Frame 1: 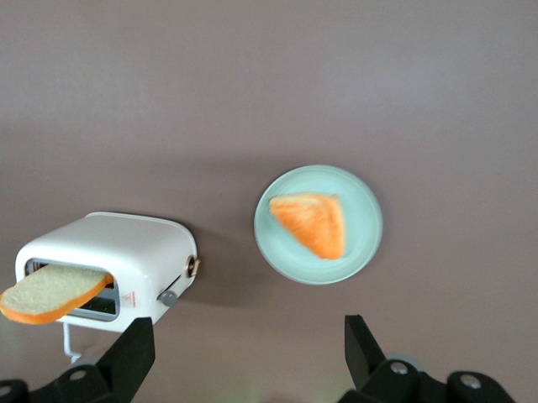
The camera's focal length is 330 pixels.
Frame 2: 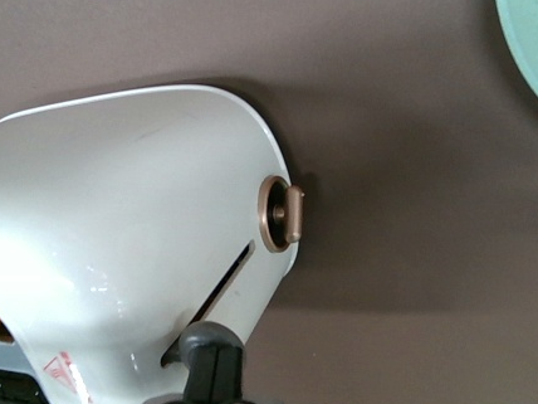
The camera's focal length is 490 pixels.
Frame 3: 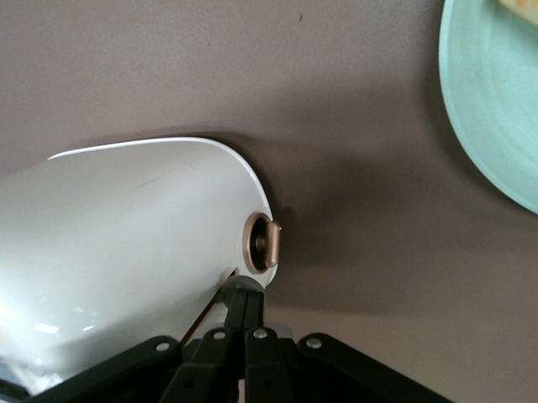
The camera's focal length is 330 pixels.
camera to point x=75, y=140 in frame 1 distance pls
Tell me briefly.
Looks like 58.1 centimetres.
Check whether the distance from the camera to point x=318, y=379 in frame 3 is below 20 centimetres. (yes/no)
yes
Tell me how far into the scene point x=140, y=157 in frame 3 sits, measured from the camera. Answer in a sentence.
Its depth is about 19.9 centimetres.
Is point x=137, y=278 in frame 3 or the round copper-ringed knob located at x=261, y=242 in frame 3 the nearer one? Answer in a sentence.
Point x=137, y=278 in frame 3 is the nearer one.
